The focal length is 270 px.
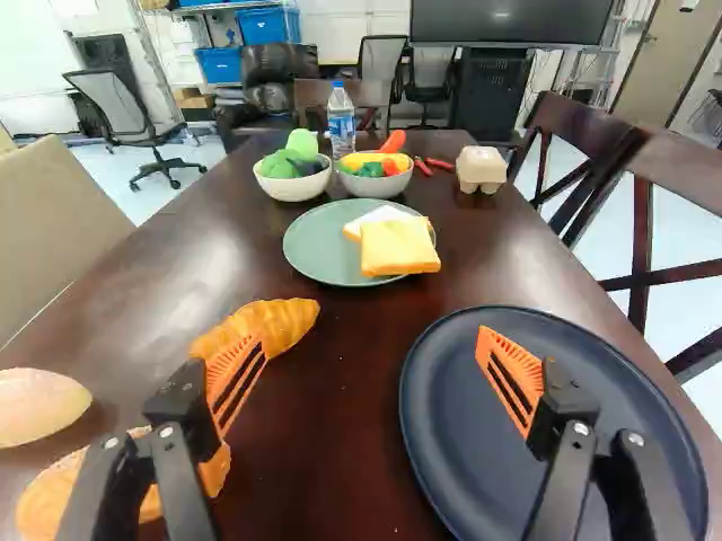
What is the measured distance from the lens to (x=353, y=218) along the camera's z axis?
1.699 feet

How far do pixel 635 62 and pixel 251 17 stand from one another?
164.84 inches

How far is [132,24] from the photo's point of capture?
2.91 m

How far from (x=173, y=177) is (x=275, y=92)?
1287 mm

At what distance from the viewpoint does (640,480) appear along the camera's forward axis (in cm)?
8.6

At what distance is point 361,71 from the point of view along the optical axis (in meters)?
2.42

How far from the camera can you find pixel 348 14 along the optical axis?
2850 mm

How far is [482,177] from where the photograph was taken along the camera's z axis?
0.58 metres

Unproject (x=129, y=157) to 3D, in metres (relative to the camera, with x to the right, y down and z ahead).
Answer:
(-2.766, -1.408, 3.014)

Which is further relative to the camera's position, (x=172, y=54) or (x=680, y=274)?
(x=172, y=54)

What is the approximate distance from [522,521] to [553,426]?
144 mm

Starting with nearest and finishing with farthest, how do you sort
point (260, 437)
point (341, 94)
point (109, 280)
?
point (260, 437), point (109, 280), point (341, 94)

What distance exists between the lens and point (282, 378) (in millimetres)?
290

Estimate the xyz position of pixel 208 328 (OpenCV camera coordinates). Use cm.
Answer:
(-20.8, 6.1, 34.1)

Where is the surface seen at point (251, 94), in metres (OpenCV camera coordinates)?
(-1.091, -1.688, 2.418)

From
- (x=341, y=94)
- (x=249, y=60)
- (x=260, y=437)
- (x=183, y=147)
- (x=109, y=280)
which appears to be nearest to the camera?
(x=260, y=437)

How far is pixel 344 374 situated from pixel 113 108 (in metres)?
2.86

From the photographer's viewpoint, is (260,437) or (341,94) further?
(341,94)

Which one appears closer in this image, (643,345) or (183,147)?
(643,345)

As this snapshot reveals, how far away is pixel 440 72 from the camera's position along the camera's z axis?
301.4 centimetres

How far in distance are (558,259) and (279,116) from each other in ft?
8.82

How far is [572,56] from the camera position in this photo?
289.4 centimetres

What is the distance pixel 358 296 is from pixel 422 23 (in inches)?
134.40
